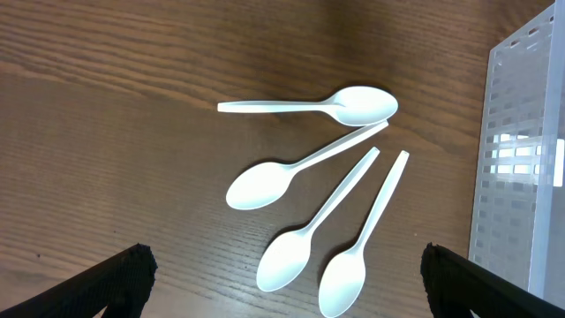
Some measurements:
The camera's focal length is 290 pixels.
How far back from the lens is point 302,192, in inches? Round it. Depth: 11 in.
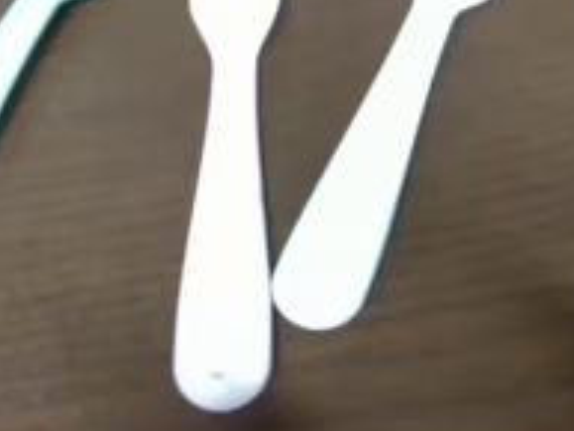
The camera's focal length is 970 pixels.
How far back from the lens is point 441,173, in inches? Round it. Depth: 10 in.
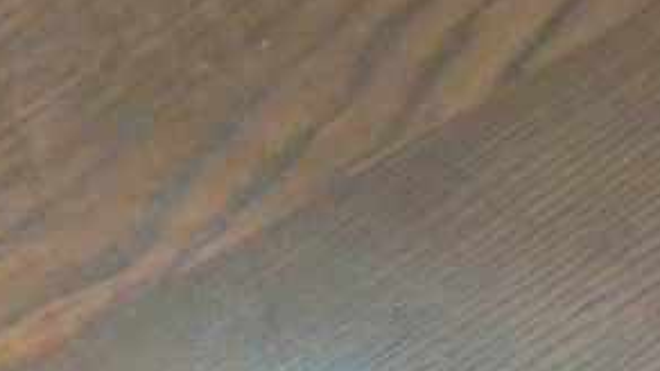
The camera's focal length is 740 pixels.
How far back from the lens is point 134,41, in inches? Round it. Depth: 11 in.
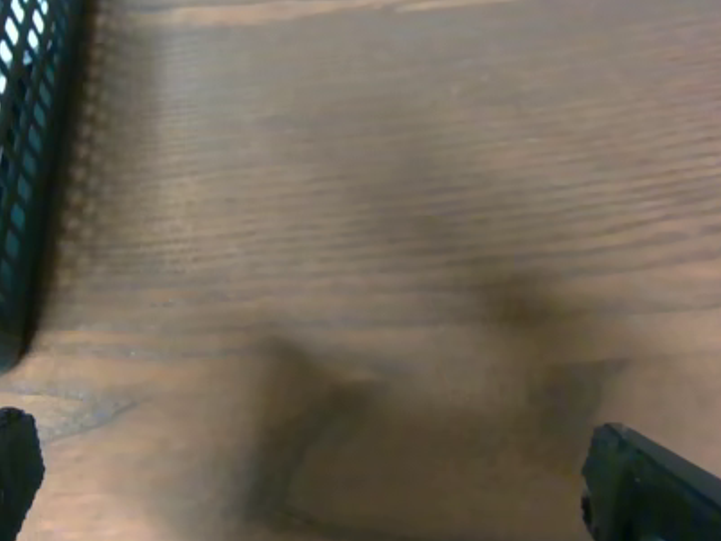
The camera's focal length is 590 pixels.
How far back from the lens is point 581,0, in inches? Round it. Depth: 11 in.
